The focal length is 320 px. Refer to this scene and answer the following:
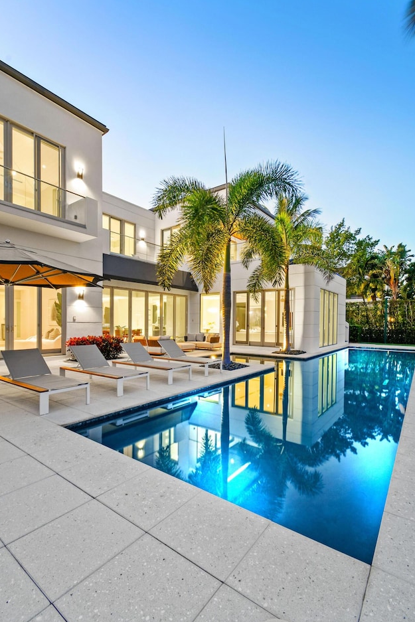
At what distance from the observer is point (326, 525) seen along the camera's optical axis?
305cm

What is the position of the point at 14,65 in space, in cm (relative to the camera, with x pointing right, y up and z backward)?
(-675, 859, -1102)

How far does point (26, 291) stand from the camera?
11.5m

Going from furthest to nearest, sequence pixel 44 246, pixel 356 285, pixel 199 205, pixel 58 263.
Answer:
pixel 356 285, pixel 44 246, pixel 199 205, pixel 58 263

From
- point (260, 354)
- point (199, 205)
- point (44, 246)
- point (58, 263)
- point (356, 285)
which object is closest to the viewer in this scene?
point (58, 263)

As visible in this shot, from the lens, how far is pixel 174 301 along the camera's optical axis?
66.3 ft

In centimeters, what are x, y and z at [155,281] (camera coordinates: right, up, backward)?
(-276, 157, -1686)

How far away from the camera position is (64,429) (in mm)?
4817

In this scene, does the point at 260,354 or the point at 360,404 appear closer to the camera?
the point at 360,404

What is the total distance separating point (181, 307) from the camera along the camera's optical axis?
20714 millimetres

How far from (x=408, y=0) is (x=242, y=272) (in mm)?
13312

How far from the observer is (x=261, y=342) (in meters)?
18.3

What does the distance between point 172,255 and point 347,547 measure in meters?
9.61

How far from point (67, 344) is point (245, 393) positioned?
7.57 m

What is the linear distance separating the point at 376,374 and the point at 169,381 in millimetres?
7593

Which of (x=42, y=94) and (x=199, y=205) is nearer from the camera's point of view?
(x=199, y=205)

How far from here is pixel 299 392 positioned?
8386 millimetres

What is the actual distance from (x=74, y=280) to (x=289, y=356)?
10.0m

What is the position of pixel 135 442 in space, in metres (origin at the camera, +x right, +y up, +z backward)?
(-1.13, -2.07, -4.98)

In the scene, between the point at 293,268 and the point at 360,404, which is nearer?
the point at 360,404

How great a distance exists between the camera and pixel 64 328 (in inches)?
494

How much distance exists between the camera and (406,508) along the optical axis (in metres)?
2.94

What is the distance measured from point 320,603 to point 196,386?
6081mm
